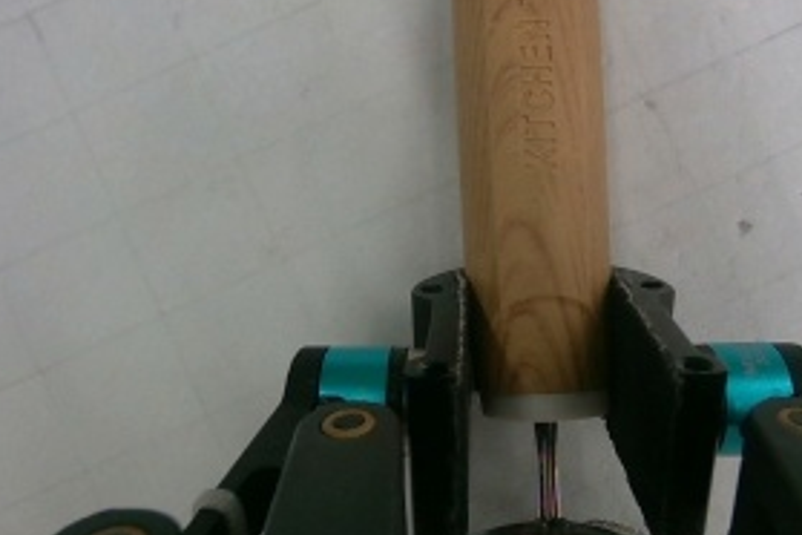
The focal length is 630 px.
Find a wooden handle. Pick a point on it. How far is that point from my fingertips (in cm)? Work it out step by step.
Where the fingertips would meet: at (520, 334), depth ~ 11.2 cm
Wooden handle: at (527, 47), depth ~ 8.3 cm
Ahead = object depth - fingertip depth = 8.3 - 11.2 = -2.9 cm
Right of the fingertips ~ -0.1 cm
Down from the fingertips ~ -4.0 cm
Total distance = sqrt(ahead**2 + right**2 + down**2) = sqrt((-2.9)**2 + (-0.1)**2 + (-4.0)**2) = 4.9 cm
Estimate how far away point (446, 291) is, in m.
0.09
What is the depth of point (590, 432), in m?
0.11
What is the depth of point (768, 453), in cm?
5.8
